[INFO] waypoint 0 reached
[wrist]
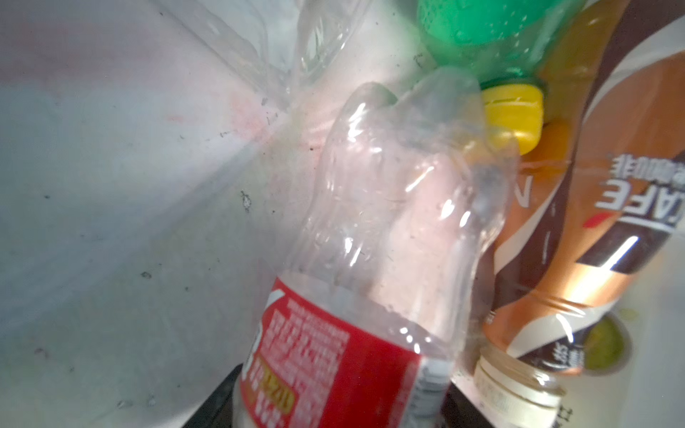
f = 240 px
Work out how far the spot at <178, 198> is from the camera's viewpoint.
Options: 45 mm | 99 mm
99 mm
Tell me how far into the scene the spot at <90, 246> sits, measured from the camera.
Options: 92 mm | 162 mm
92 mm
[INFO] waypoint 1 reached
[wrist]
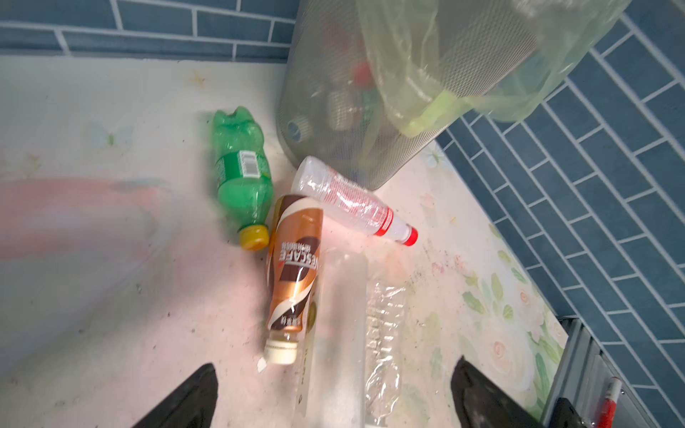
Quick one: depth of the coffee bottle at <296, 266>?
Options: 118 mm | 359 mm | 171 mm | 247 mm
247 mm
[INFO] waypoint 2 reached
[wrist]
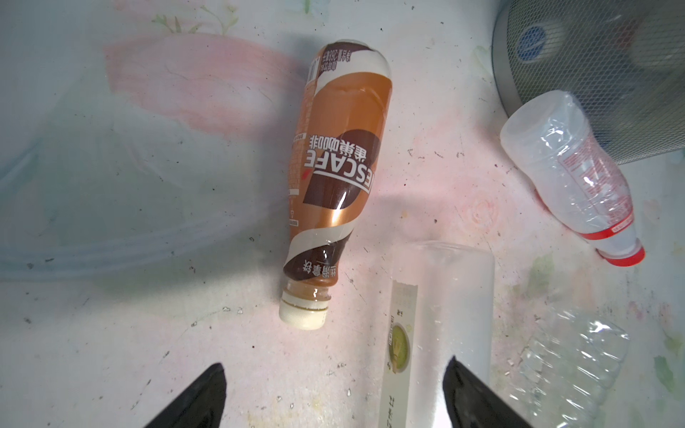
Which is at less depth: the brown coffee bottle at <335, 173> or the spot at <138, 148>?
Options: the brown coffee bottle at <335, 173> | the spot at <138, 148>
the brown coffee bottle at <335, 173>
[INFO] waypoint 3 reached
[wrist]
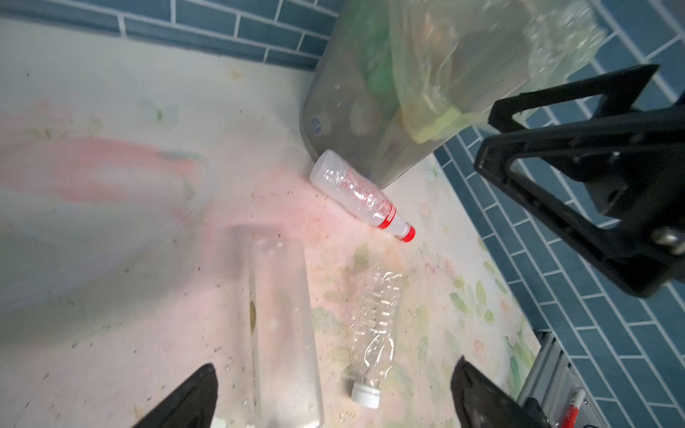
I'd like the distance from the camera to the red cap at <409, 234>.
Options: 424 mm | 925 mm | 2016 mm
424 mm
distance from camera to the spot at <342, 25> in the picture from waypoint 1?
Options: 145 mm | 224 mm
224 mm
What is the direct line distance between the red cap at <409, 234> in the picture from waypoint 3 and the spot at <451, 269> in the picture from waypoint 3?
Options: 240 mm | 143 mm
143 mm
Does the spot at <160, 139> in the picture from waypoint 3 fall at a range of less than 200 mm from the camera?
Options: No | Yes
No
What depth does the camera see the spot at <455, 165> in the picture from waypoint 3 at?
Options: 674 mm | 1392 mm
674 mm
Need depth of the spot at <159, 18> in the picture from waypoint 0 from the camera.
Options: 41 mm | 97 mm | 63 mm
97 mm
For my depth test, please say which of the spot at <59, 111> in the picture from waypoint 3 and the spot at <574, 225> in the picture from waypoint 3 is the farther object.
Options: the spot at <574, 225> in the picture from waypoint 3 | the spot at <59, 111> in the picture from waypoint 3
the spot at <59, 111> in the picture from waypoint 3
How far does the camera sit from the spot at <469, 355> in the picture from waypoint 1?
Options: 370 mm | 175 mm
370 mm
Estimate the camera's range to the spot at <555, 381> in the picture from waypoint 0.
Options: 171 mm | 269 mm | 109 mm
109 mm
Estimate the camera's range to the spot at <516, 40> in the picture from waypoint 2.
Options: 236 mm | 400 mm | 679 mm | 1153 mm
236 mm
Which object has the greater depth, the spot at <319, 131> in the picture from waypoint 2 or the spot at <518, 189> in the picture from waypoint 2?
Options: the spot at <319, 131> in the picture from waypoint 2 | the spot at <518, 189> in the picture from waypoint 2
the spot at <518, 189> in the picture from waypoint 2
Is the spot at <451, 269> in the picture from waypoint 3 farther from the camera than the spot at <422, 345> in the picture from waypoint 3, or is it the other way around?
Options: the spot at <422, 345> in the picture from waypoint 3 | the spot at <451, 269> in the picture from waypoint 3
the spot at <451, 269> in the picture from waypoint 3
